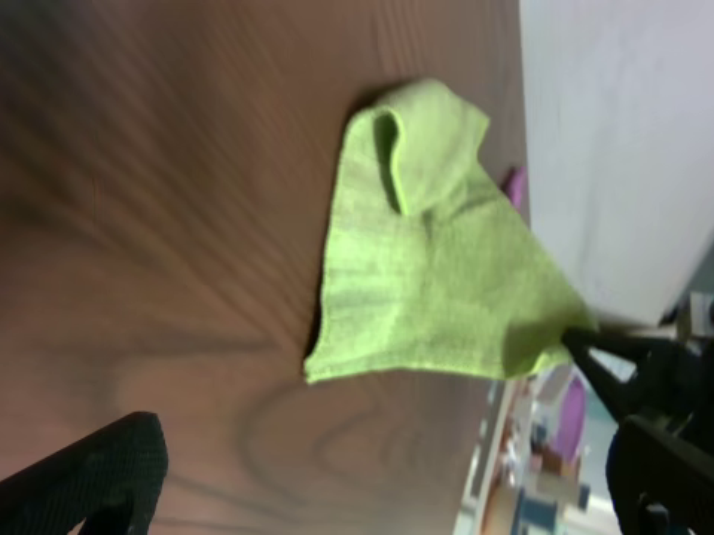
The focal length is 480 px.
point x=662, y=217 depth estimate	0.971 metres.
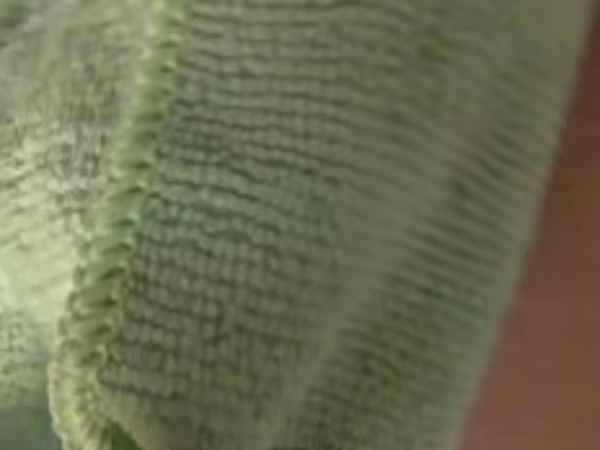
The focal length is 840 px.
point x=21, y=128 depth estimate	0.170 metres.
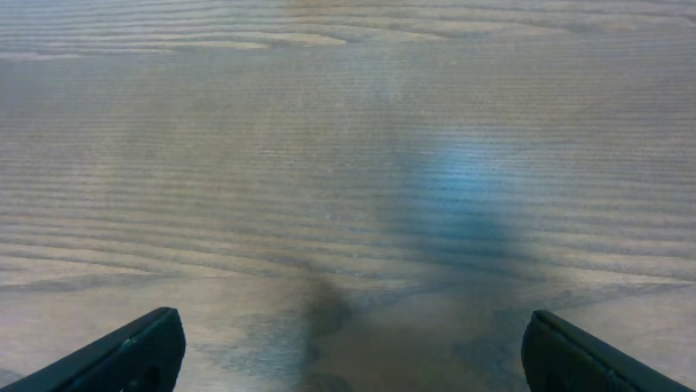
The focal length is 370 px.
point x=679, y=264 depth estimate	0.175 metres.
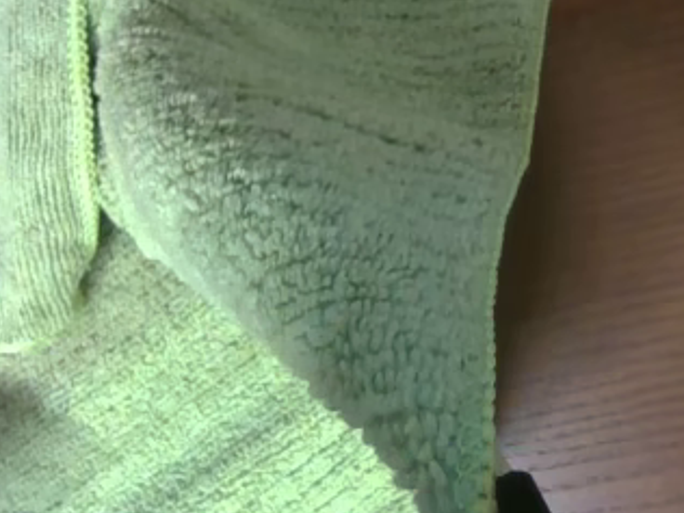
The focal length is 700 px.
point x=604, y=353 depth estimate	0.210 metres.
